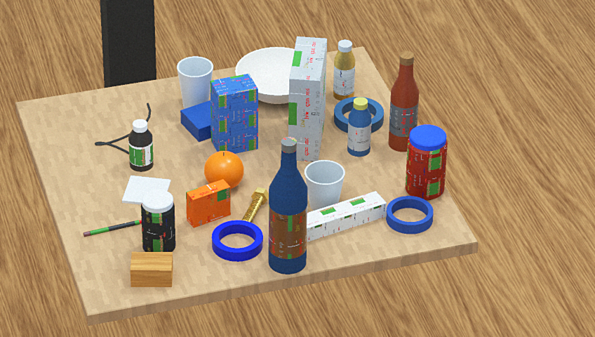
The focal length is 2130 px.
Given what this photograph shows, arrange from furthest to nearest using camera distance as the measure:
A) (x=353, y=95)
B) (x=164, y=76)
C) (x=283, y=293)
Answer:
(x=164, y=76)
(x=283, y=293)
(x=353, y=95)

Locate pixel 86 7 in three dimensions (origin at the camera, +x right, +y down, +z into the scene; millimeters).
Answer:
(-659, -504, 6651)

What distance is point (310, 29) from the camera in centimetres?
656.6

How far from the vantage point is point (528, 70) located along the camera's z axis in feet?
21.014

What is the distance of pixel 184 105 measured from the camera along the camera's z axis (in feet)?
15.305

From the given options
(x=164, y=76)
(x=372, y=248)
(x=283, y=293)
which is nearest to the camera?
(x=372, y=248)

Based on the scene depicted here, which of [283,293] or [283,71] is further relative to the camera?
[283,293]

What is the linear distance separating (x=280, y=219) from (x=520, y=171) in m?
1.971

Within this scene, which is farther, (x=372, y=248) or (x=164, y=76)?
(x=164, y=76)

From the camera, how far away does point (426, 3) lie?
6.695 m

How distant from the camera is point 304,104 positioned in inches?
174.80

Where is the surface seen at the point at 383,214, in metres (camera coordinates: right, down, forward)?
(0.177, 0.095, 4.374)

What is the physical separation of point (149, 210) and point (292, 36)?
94.50 inches

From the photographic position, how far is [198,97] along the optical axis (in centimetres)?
463.4

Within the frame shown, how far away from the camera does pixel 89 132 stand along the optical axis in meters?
4.602

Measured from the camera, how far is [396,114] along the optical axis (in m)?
4.506

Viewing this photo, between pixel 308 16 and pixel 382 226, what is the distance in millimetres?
2349

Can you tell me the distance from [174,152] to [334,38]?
2.051 m

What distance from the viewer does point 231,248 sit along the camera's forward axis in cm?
425.7

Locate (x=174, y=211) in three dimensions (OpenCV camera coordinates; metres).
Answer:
(-0.245, 0.086, 4.229)

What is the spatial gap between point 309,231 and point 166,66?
7.170 feet

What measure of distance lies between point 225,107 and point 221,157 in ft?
0.393
